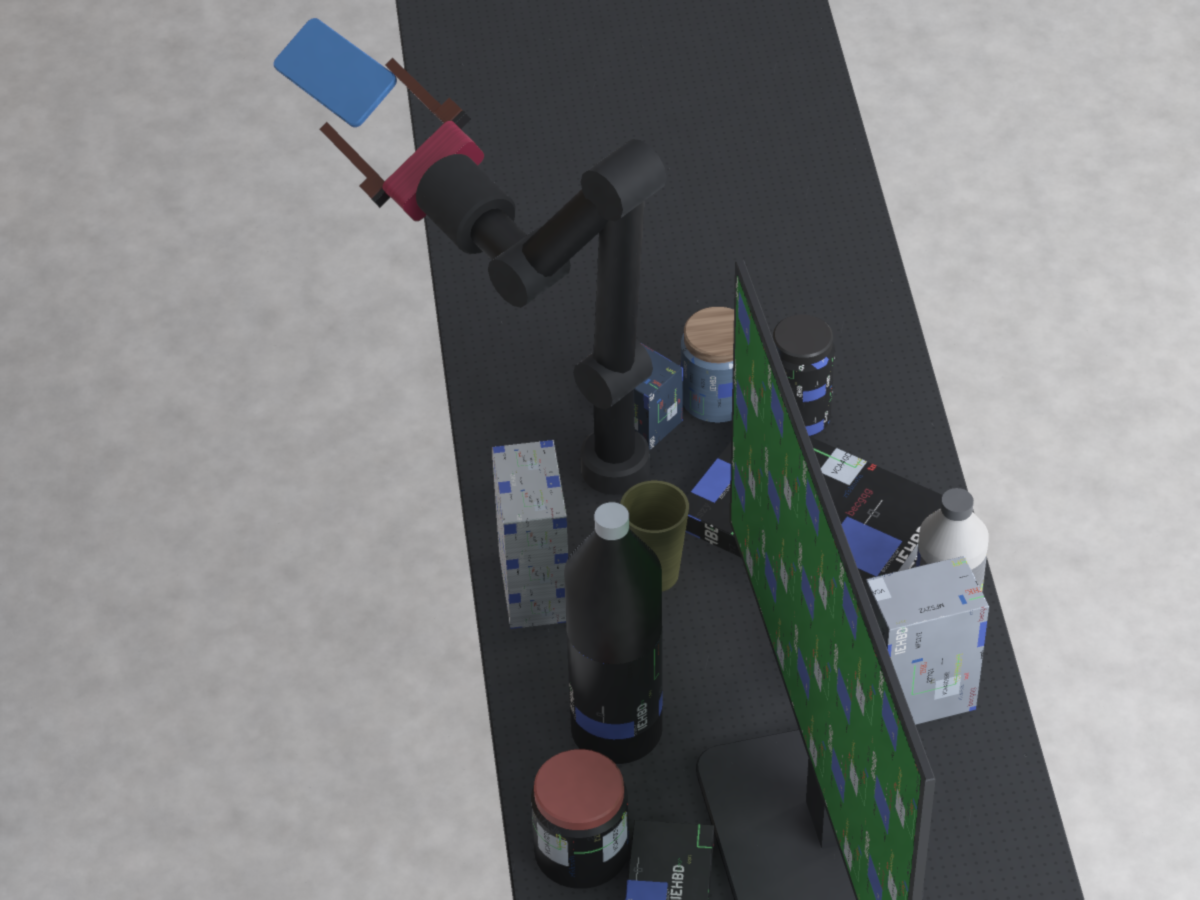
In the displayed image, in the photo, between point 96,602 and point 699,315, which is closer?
point 699,315

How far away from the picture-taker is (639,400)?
2984mm

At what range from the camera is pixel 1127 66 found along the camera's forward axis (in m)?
4.790

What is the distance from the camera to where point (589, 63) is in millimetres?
3440

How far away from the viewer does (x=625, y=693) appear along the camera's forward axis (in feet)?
8.809

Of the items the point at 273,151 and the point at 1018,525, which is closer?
the point at 1018,525

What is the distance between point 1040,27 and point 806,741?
8.225 feet

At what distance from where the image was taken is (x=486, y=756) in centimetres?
388.8

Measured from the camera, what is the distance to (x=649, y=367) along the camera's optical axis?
9.501 feet

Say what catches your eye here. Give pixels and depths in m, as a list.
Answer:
- jar (808,366): 2.956 m
- cup (659,523): 2.899 m

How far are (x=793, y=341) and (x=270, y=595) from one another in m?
1.336

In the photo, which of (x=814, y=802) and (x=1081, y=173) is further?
(x=1081, y=173)

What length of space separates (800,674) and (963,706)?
27.2 centimetres

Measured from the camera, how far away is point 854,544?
9.527 ft

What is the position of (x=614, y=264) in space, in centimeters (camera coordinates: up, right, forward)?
(17.5, 1.4, 275.0)

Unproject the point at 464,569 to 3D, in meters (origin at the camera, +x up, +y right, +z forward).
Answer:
(-0.168, -0.190, 4.104)

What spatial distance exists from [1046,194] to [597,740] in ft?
6.851

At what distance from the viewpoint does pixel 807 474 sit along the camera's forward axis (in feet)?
7.865
